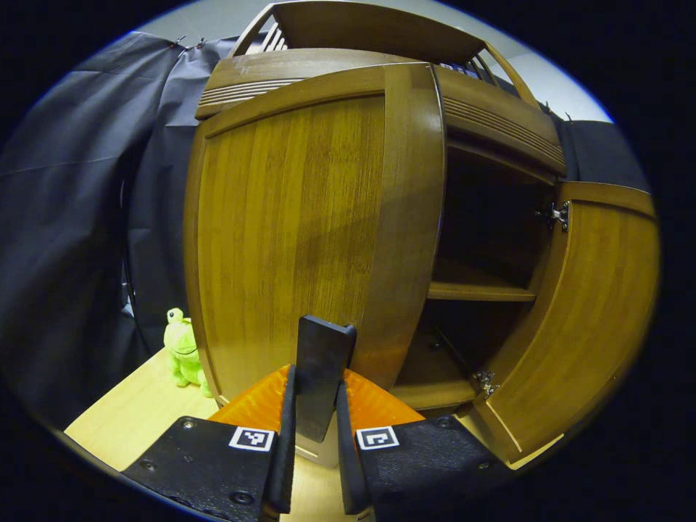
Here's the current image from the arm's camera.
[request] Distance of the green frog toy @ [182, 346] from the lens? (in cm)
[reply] 33.5 centimeters, roughly.
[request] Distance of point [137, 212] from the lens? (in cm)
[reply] 44.2 centimeters, roughly.
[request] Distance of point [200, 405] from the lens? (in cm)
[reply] 32.4 centimeters, roughly.
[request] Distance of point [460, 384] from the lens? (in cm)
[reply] 38.1 centimeters, roughly.
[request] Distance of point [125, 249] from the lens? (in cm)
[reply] 43.2 centimeters, roughly.
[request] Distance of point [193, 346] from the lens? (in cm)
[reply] 34.8 centimeters, roughly.
